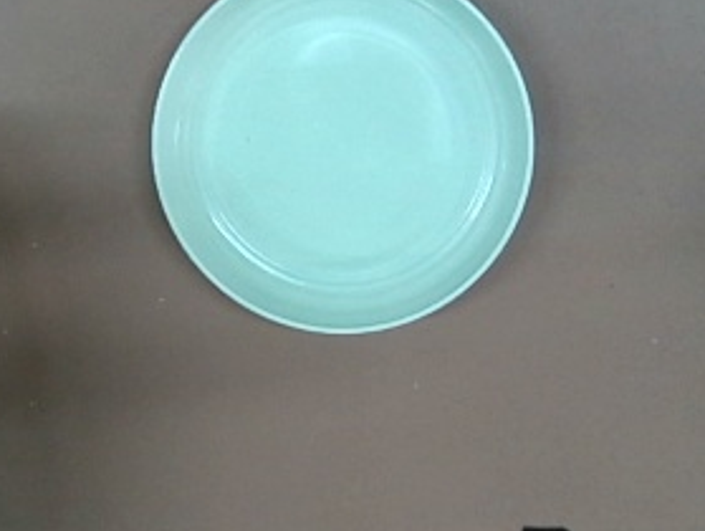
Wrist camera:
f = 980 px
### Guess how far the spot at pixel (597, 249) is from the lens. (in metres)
0.549 metres.

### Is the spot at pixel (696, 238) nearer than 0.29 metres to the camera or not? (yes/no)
No.

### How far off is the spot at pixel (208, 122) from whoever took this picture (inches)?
20.3 inches.

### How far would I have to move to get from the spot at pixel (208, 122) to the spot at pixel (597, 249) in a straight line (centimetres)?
22.4 centimetres.

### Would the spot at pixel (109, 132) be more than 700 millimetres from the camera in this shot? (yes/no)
No.

